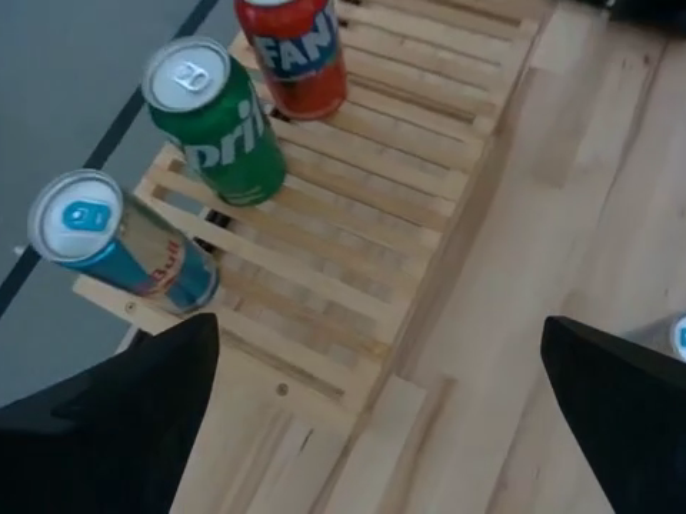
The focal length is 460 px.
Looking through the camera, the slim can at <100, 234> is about 23 centimetres away.
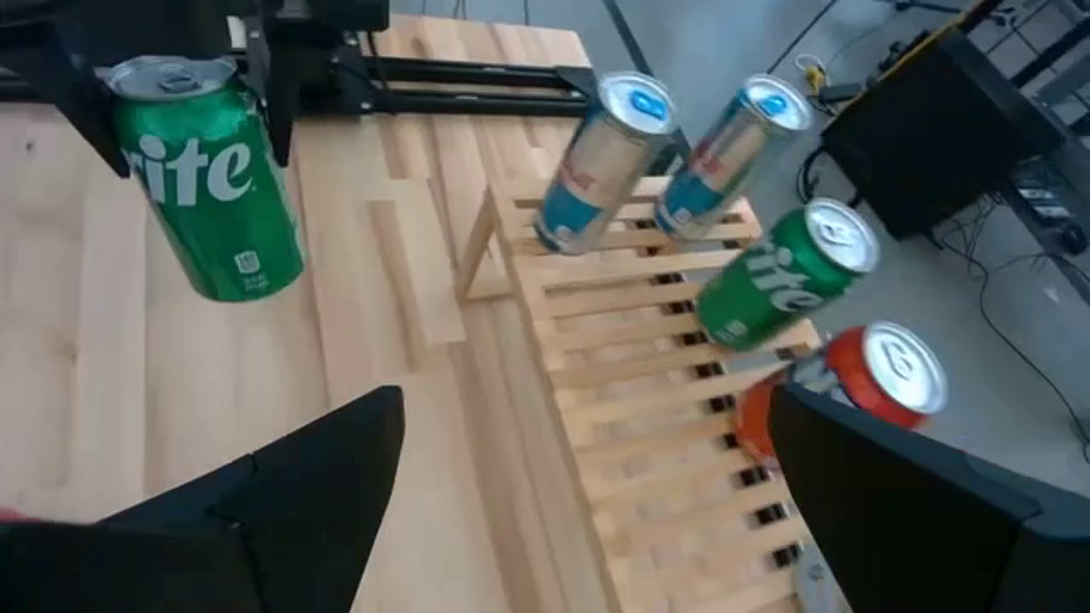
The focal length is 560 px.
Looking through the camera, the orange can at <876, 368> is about 30 centimetres away.
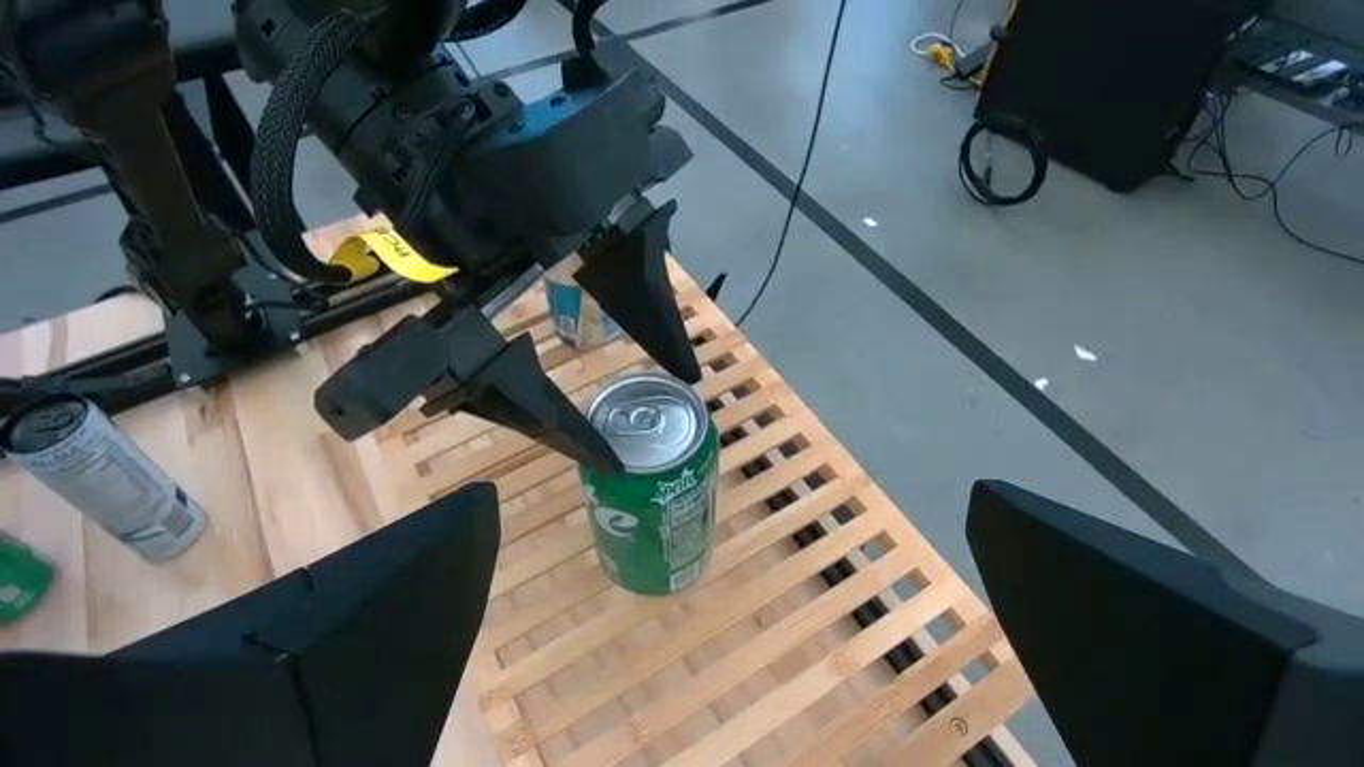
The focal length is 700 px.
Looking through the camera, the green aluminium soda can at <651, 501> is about 30 centimetres away.
